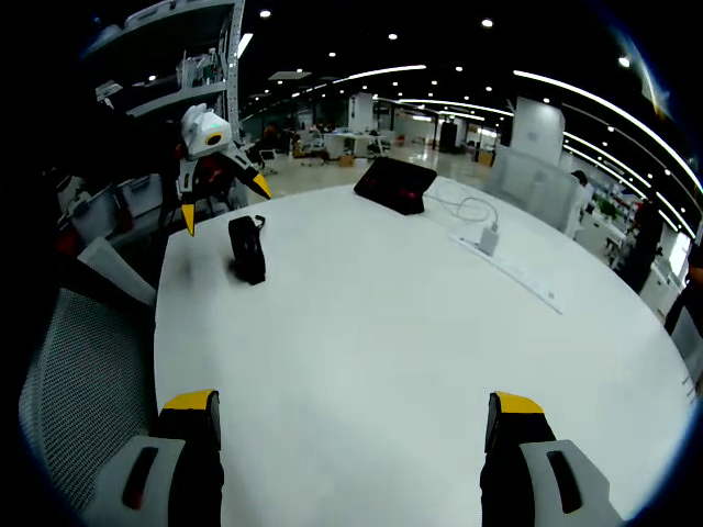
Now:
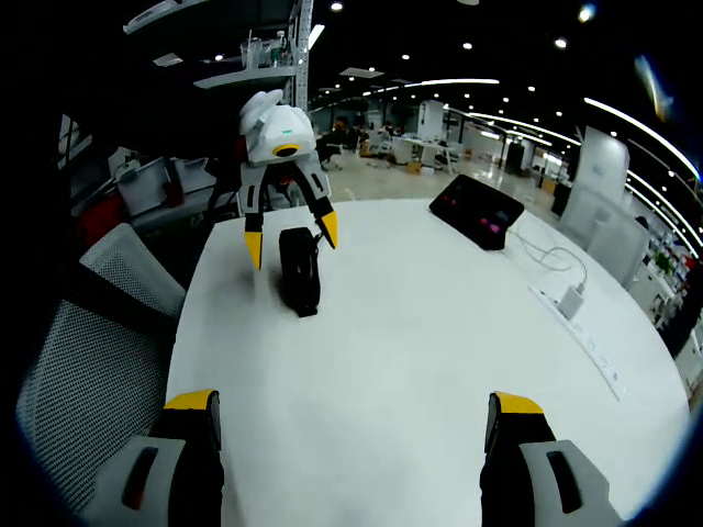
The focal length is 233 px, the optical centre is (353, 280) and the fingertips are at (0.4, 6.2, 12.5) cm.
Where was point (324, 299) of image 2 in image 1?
[270, 269]
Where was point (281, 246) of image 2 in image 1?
[231, 234]
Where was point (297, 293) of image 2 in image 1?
[247, 267]
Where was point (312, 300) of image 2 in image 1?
[260, 270]
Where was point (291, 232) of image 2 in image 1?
[237, 221]
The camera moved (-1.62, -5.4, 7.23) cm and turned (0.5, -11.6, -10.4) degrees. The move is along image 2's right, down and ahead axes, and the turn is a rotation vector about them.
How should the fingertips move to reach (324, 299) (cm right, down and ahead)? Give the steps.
In image 1: (270, 269)
Lens distortion: small
Corrected for the turn = (270, 269) rotated by (-0.5, 11.6, 10.4) degrees = (323, 262)
Disparity in y = 262 - 299 = -37 px
Pixels from centre = 262 - 280 = -18 px
Depth = (focal length * move down - pixels from centre * move ahead) / disparity = (233 * (-5.4) - (-18) * 7.23) / (-37) = (-1258.2 - (-130.14)) / (-37) = -1128.06 / (-37) = 30.5 cm
Right of the camera = (x - centre x) * depth / focal length = (324 - 353) * 30.5 / 233 = -3.8 cm
Down from the camera = (y - centre y) * depth / focal length = (299 - 280) * 30.5 / 233 = 2.5 cm
Offset = (right, down, depth) - fingertips = (-3.8, 2.5, 30.5) - (0.4, 6.2, 12.5) = (-4.2, -3.7, 18.0) cm
Between the fingers? no
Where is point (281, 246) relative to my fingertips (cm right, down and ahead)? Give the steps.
In image 1: (231, 234)
Lens distortion: too large to triangulate
Depth by eye: about 27.8 cm
Right of the camera: about -8.9 cm
Down from the camera: about -4.2 cm
Offset = (right, down, depth) - fingertips = (-8.9, -4.2, 27.8) - (0.4, 6.2, 12.5) = (-9.3, -10.4, 15.3) cm
Between the fingers? no
